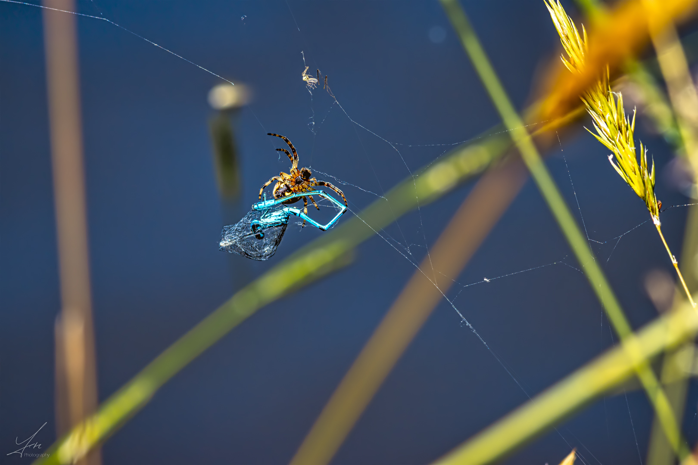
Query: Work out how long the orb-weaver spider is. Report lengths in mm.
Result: Approx. 19 millimeters
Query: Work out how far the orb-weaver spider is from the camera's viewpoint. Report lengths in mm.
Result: Approx. 78 millimeters
